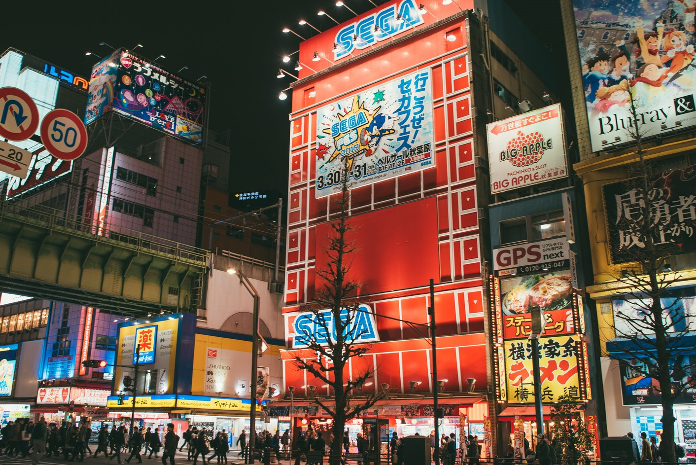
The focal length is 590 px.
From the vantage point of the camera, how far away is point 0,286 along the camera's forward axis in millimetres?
33221

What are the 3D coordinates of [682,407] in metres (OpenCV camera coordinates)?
(14.07, 7.34, 25.56)

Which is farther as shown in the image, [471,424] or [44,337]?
[44,337]

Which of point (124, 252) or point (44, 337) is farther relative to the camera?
point (44, 337)

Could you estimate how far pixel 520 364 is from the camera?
102 feet

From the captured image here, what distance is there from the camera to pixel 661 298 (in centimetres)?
2702

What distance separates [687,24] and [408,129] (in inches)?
644

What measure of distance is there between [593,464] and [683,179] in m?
13.4

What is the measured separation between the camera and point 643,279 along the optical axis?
2593cm

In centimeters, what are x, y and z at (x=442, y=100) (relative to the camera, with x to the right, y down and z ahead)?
(602, -842, 3750)

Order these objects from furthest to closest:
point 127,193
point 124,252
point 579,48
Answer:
1. point 127,193
2. point 124,252
3. point 579,48

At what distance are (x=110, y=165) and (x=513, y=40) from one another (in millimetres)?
42006

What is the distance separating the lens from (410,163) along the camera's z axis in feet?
125

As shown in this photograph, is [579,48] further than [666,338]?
Yes

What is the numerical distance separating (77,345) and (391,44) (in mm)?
42066

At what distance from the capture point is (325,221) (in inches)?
1634

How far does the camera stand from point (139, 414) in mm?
50920

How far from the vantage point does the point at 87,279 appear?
35966mm

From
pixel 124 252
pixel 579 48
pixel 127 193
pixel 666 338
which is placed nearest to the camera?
pixel 666 338

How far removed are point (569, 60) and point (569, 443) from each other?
19849 millimetres

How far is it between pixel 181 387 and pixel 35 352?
1169 inches

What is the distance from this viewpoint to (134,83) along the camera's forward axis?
6451 centimetres

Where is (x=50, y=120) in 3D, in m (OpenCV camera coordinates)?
(-7.12, -2.69, 13.88)
